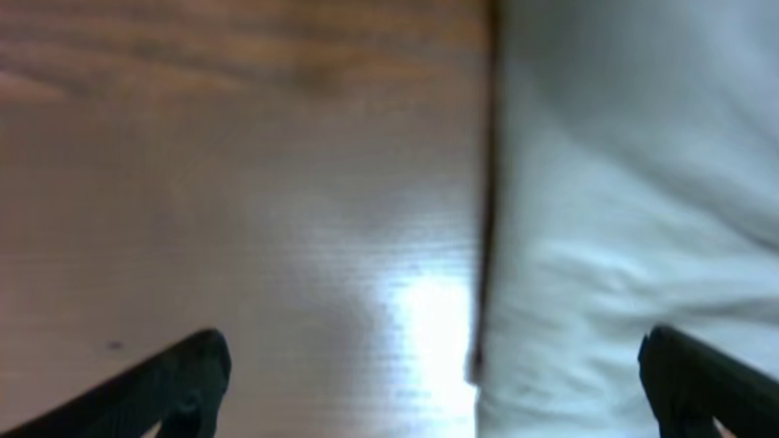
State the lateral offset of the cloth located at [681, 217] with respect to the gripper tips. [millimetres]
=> right by 121
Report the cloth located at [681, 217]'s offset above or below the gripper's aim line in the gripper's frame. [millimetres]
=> down by 30
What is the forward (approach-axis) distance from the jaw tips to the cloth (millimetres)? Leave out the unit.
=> 115
